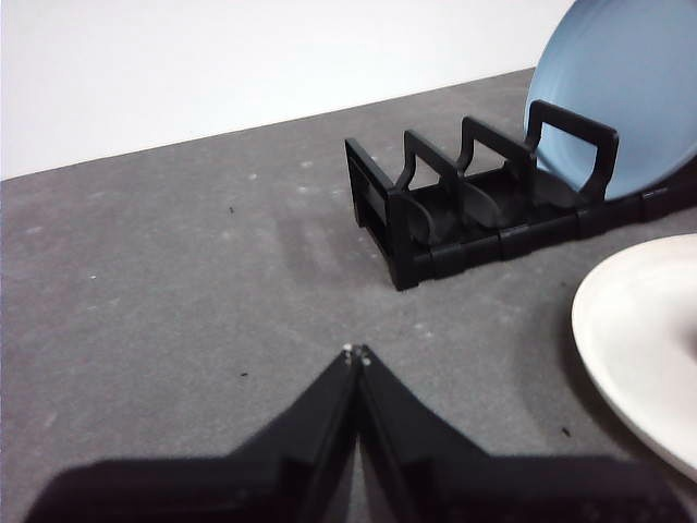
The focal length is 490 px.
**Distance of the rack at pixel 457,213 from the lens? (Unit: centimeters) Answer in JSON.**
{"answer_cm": 35.8}

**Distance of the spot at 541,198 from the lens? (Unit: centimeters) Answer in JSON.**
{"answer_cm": 40.5}

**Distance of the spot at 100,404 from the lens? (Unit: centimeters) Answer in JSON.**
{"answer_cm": 29.9}

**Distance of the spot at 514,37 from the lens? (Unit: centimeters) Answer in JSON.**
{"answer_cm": 78.5}

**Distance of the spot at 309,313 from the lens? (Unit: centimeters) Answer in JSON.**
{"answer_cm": 34.6}

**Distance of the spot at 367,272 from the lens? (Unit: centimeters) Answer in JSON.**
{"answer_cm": 37.9}

